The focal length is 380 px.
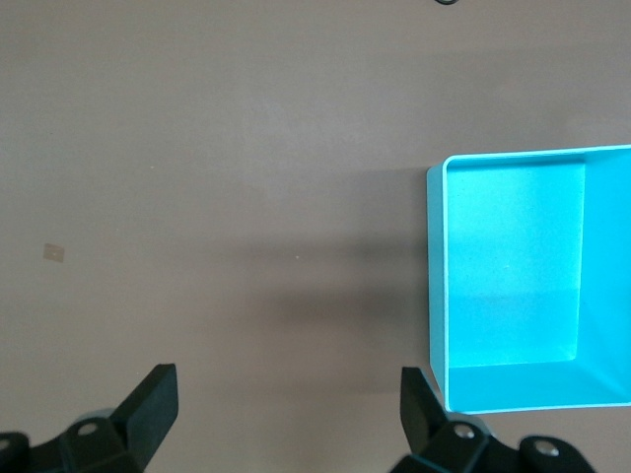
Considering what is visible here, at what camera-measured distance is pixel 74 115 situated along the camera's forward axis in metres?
0.524

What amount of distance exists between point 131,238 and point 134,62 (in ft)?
0.798

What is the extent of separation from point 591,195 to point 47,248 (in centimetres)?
77.6

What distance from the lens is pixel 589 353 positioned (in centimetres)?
54.6

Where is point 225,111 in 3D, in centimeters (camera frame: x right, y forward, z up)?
(-12.7, 52.3, 17.3)

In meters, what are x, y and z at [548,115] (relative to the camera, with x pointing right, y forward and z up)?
(0.318, 0.521, 0.169)

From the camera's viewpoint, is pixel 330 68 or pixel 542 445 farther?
pixel 330 68

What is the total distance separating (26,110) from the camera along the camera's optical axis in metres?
0.523

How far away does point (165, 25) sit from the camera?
19.94 inches

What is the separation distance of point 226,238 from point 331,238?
0.496ft

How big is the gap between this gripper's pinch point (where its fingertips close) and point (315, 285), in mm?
394

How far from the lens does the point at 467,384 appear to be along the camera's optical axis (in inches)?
20.84

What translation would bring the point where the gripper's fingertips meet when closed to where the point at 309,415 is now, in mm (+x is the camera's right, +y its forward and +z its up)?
(-3, 424, -215)

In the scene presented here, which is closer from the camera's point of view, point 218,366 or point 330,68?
point 330,68

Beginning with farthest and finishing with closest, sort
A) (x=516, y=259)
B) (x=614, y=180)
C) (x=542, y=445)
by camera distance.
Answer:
(x=516, y=259) > (x=614, y=180) > (x=542, y=445)

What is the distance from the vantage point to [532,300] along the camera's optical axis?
1.827 ft

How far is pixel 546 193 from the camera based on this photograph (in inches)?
20.99

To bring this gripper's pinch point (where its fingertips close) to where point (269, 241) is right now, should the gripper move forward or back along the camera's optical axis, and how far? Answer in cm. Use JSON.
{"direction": "forward", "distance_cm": 38.5}

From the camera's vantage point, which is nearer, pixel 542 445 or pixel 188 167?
pixel 542 445

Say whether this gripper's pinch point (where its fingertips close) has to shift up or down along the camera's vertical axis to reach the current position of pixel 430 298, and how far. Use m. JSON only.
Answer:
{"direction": "down", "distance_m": 0.026}

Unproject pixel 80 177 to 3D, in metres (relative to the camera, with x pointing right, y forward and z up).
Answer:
(-0.337, 0.536, 0.085)

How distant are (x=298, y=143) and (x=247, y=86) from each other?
0.336 ft

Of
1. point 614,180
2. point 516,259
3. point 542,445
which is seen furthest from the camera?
point 516,259

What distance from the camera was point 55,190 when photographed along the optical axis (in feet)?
1.770

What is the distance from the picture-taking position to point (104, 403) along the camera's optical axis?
0.587 m

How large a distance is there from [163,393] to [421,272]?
1.527ft

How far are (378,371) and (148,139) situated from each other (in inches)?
18.68
